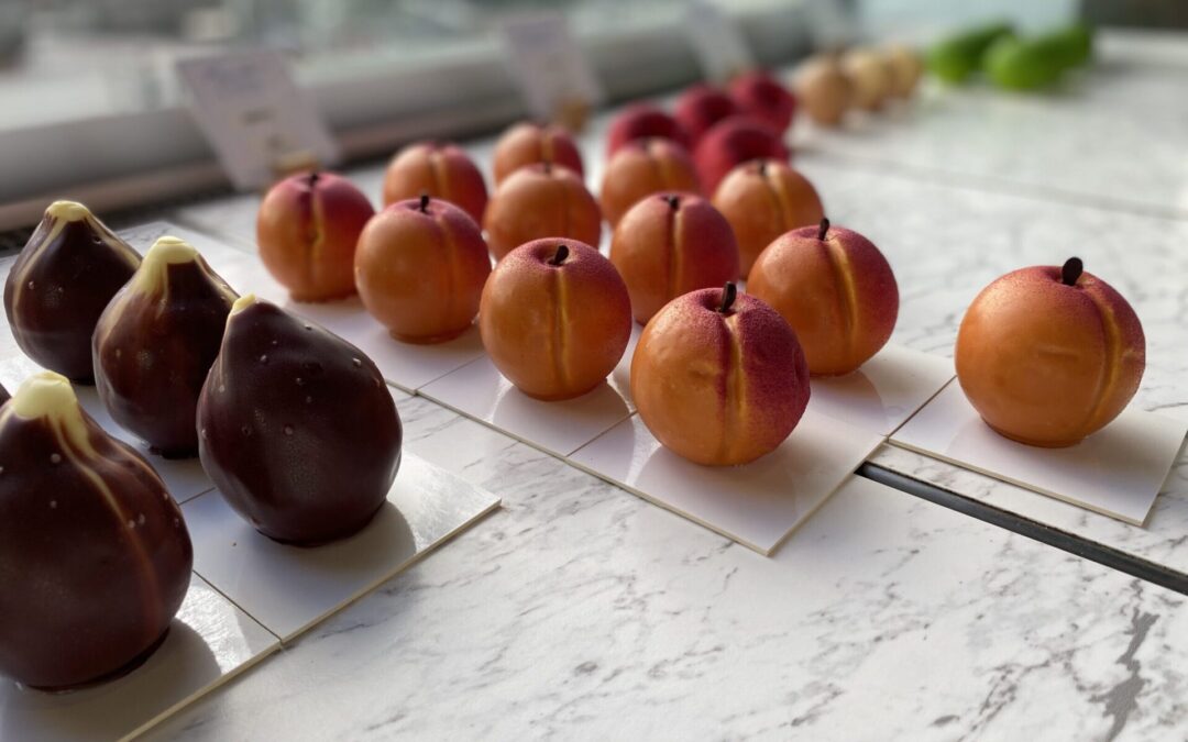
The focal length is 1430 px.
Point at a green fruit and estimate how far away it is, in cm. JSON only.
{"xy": [963, 53], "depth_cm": 108.1}
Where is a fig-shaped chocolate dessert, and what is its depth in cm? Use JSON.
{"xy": [296, 428], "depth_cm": 40.7}
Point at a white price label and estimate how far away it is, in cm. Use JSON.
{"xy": [255, 117], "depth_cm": 74.8}
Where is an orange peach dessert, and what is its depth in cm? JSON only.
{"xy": [1051, 355], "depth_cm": 45.6}
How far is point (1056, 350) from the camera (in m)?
0.46
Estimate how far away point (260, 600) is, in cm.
40.9
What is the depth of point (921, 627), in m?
0.40
